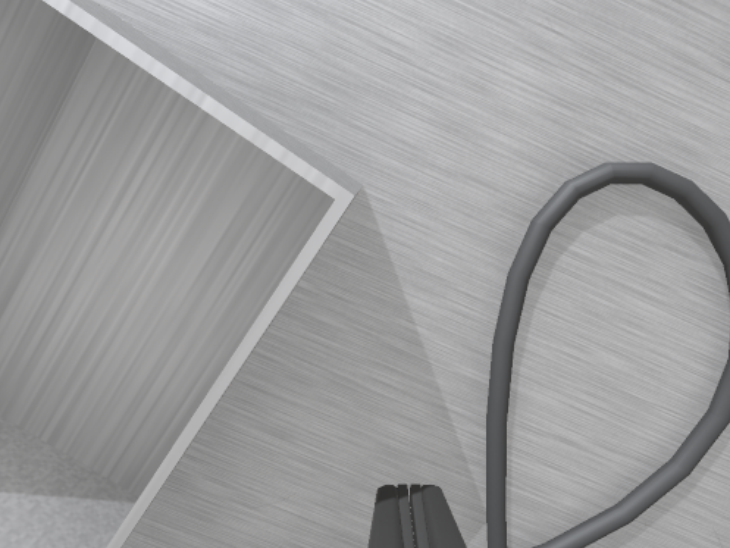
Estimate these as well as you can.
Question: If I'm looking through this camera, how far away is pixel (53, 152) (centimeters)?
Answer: It's 11 centimeters away.

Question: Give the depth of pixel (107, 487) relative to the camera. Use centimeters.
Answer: It's about 13 centimeters away.

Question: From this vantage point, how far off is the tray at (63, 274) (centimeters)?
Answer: 12 centimeters or so.

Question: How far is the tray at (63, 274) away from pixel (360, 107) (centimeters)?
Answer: Approximately 8 centimeters.

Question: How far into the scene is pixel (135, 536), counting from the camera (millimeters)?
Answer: About 135 millimeters.

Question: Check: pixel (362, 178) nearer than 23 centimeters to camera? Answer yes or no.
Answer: Yes

